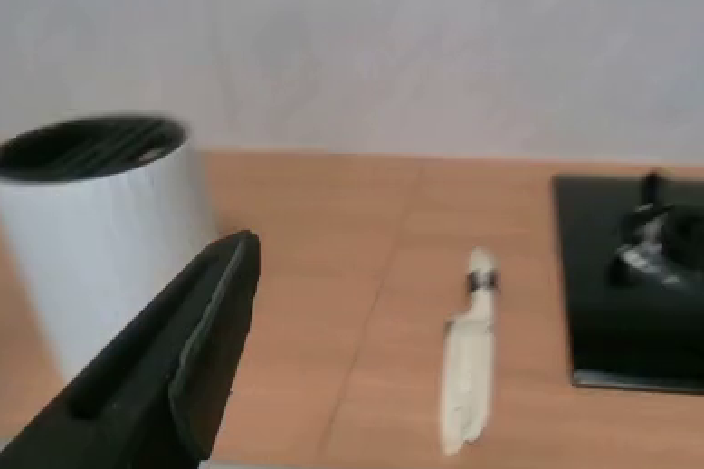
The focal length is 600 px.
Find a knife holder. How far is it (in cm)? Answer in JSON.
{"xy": [100, 234], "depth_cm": 41.8}
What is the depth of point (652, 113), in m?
0.872
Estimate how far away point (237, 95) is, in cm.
93.3
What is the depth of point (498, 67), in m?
0.857
